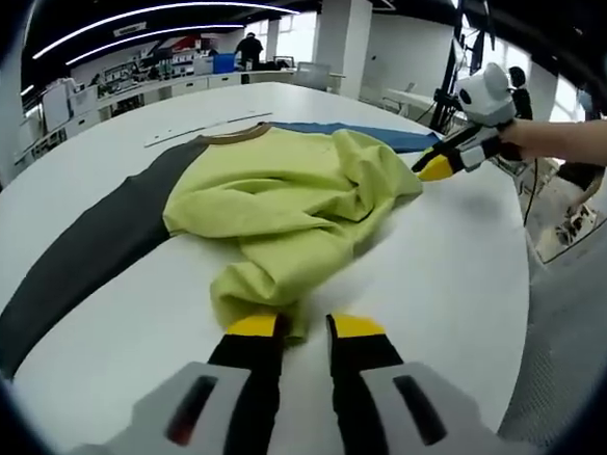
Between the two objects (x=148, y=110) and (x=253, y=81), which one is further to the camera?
(x=253, y=81)

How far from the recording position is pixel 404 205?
22.9 centimetres

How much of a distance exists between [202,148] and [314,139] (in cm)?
17.2

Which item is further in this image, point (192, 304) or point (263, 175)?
point (263, 175)

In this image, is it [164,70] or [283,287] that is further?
[164,70]

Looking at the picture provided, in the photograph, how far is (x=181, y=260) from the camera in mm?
148

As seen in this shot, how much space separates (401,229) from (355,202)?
57mm

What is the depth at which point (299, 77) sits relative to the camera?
7.683 ft

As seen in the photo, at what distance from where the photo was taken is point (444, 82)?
2.039ft

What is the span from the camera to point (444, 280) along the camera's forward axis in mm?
155

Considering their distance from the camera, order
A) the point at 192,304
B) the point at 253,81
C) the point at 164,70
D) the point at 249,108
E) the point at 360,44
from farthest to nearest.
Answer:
1. the point at 164,70
2. the point at 360,44
3. the point at 253,81
4. the point at 249,108
5. the point at 192,304

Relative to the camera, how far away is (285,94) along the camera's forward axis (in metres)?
0.69

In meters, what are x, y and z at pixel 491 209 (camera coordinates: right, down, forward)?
(0.304, -0.027, 0.257)

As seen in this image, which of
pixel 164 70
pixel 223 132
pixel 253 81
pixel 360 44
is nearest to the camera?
pixel 223 132

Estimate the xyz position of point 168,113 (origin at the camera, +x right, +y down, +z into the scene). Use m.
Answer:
(-0.384, -0.321, 0.476)

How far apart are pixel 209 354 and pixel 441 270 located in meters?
0.19

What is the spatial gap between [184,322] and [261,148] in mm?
246

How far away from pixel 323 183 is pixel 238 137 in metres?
0.17

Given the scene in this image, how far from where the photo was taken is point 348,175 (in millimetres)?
219

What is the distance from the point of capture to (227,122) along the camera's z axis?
1.300 ft

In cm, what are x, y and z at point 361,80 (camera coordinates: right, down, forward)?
(118.7, -300.0, 364.5)

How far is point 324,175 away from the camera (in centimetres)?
22.5

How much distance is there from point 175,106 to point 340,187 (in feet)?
2.17
